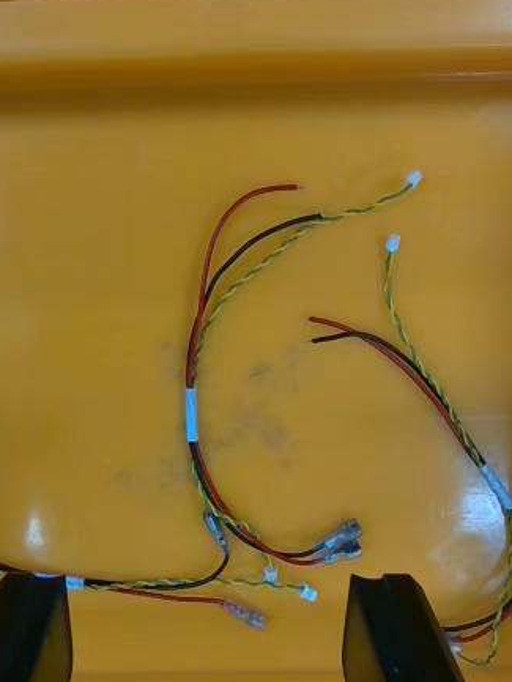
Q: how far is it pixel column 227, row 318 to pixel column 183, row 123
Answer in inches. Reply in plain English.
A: 3.0 inches
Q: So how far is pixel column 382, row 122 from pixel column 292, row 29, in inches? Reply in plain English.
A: Roughly 3.1 inches.
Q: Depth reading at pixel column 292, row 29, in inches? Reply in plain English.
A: Maybe 5.9 inches.
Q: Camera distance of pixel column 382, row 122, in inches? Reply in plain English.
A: Maybe 8.7 inches.
